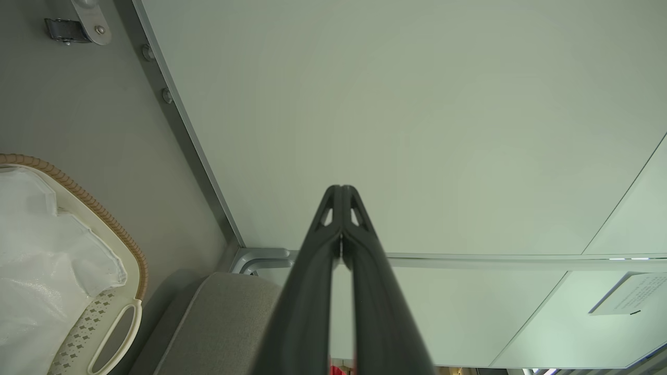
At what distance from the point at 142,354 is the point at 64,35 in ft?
2.028

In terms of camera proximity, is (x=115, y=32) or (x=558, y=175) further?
(x=558, y=175)

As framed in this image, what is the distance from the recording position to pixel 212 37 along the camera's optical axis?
1.646 ft

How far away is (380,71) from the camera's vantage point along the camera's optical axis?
51.2cm

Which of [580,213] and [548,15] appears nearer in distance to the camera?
[548,15]

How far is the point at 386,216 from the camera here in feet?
2.452

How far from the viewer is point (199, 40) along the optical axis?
19.92 inches

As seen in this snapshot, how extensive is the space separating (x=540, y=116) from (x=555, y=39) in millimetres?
150

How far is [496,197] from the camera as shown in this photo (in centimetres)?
65.9

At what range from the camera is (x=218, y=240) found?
87.1cm

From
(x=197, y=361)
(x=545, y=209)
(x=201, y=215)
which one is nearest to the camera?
(x=197, y=361)

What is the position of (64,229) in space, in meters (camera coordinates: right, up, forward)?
(-0.375, -0.070, 0.335)

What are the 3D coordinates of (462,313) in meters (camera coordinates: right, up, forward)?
(0.474, -0.496, 0.932)

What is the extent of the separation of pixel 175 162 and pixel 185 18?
35.6cm

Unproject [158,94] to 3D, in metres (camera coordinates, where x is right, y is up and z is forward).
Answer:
(-0.437, 0.212, 0.621)

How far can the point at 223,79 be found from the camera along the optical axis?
0.551 m

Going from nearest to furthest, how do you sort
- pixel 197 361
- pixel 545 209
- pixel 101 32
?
pixel 101 32, pixel 197 361, pixel 545 209

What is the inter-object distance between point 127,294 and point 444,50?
2.279 ft

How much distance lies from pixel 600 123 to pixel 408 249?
1.850ft

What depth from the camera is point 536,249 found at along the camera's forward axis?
76.1 cm

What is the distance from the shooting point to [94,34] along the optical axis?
1.299ft

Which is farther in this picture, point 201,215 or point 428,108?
point 201,215

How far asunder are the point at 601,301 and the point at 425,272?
614mm
